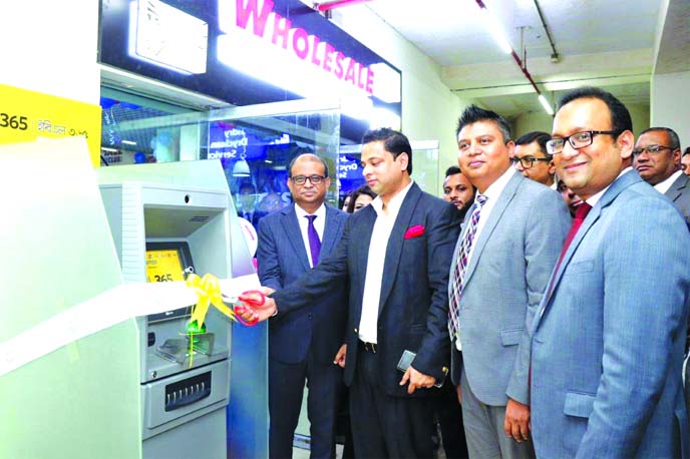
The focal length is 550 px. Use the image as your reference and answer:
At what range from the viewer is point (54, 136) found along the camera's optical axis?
258 centimetres

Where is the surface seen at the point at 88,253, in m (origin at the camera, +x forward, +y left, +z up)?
(1.44, 0.67, -0.06)

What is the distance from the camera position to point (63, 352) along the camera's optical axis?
1.38m

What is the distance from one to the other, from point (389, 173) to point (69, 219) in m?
1.33

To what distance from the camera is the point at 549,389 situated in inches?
58.5

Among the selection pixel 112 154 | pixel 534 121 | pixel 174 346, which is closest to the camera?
pixel 174 346

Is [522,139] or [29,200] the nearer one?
[29,200]

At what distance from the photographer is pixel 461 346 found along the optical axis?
196 cm

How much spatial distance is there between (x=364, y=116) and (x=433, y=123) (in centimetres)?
241

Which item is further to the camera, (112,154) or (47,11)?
(112,154)

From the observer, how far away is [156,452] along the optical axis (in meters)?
2.01

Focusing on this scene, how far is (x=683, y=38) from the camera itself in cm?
621

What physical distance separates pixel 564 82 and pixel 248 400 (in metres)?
8.60

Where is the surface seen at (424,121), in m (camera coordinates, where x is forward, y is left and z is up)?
(8.05, -1.16, 1.57)

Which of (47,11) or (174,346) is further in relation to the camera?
(47,11)

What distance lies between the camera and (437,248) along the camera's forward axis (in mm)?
2244

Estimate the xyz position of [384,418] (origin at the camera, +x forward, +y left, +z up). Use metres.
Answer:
(2.27, -0.16, -0.78)

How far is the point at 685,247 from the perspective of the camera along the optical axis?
4.15ft

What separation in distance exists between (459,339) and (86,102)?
86.7 inches

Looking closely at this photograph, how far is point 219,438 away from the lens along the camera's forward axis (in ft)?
7.50

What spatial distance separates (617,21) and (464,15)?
209 cm

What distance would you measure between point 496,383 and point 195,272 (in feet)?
4.22

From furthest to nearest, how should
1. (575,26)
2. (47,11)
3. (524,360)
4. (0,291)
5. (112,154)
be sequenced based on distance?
(575,26) > (112,154) > (47,11) > (524,360) > (0,291)
